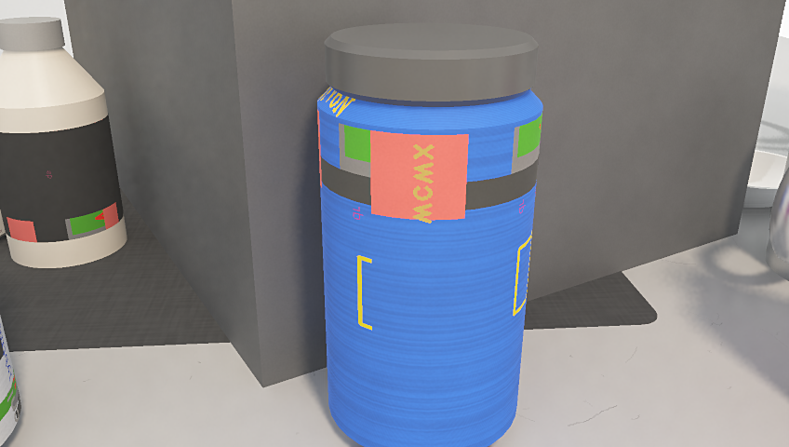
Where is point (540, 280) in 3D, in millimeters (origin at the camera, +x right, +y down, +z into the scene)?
(71, 28, 341)

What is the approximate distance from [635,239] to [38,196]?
30.8cm

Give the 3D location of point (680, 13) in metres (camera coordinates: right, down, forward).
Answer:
(0.134, -0.099, 0.330)

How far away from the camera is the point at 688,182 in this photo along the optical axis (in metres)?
0.377

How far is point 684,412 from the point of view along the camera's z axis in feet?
0.865

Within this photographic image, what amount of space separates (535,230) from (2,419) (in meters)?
0.227

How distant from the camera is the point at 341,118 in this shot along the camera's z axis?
0.649 ft

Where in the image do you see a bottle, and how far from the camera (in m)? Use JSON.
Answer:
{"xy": [54, 152], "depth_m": 0.351}

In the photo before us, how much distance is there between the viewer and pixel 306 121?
0.248 meters

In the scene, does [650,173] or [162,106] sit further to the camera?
[650,173]

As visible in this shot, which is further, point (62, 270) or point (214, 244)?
point (62, 270)

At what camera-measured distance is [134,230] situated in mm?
420

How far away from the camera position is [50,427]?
25.4 centimetres

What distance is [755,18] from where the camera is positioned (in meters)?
0.360

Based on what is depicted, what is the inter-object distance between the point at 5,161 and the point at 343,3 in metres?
0.214

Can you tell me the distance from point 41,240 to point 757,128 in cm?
39.4

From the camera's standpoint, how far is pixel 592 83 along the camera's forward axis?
31.5 cm

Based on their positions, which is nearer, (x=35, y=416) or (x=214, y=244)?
(x=35, y=416)
